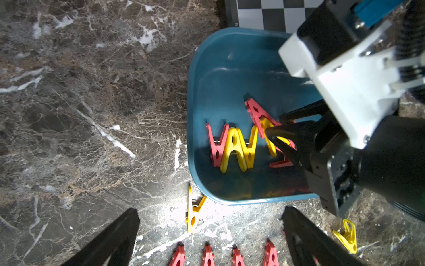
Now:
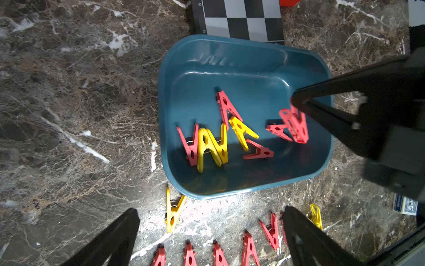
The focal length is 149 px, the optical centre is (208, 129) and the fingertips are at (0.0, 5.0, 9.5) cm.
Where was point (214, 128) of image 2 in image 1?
[245, 129]
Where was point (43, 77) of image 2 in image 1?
[80, 72]
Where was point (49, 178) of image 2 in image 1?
[82, 167]
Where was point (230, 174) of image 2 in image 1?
[255, 179]
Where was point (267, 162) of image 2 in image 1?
[297, 170]
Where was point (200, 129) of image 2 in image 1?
[231, 128]
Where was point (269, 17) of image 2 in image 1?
[310, 6]
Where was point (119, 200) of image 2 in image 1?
[143, 194]
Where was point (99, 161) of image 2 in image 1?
[126, 155]
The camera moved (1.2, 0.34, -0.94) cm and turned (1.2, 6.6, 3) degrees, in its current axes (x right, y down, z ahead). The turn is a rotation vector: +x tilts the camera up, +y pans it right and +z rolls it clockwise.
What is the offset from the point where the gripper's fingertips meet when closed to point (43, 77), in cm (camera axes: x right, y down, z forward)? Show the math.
In image 1: (80, 72)
Lens distortion: small
With the camera's turn undone = (80, 72) rotated by (-1.2, -6.6, -3) degrees = (45, 77)
Parallax in x = 45 - 43 = 2 px, too small to triangulate
Depth by eye ≈ 16.8 cm
Right of the camera ≈ -18.6 cm
Down from the camera ≈ -5.4 cm
Offset = (right, down, depth) - fingertips = (-18.6, -5.4, 16.8) - (0.0, 5.0, 9.5) = (-18.6, -10.4, 7.3) cm
Between the fingers? no
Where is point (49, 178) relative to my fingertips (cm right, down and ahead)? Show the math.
In image 1: (82, 167)
Lens distortion: small
With the camera's turn undone = (82, 167) rotated by (-1.2, -6.6, -3) degrees = (51, 183)
Parallax in y = 183 - 178 = 5 px, too small to triangulate
Depth by eye ≈ 17.1 cm
Right of the camera ≈ -18.3 cm
Down from the camera ≈ 5.3 cm
Offset = (right, down, depth) - fingertips = (-18.3, 5.3, 17.1) - (0.0, 5.0, 9.5) = (-18.3, 0.3, 7.6) cm
Between the fingers? no
